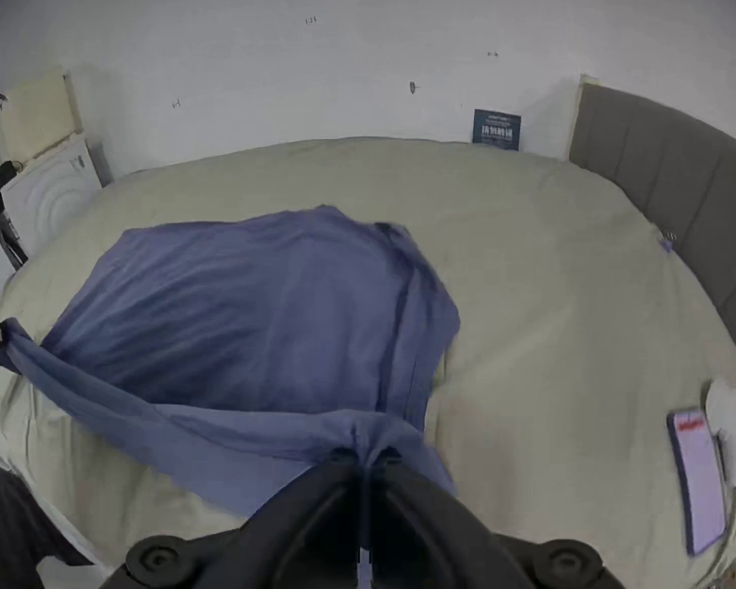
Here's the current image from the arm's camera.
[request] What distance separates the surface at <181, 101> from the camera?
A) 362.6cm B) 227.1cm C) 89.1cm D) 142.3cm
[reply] C
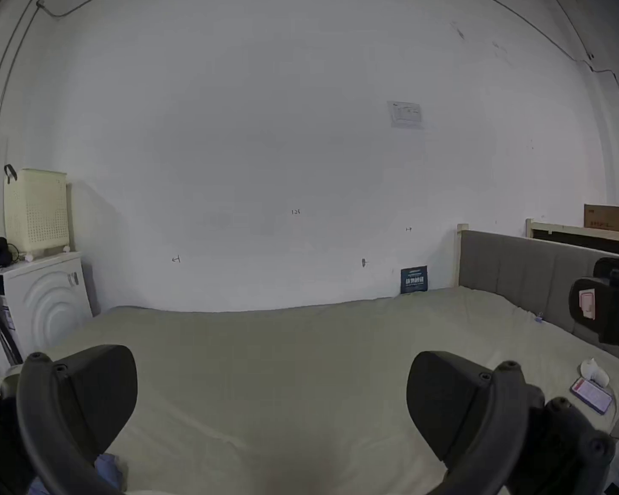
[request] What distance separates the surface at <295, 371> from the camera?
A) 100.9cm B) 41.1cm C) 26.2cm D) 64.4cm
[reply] D
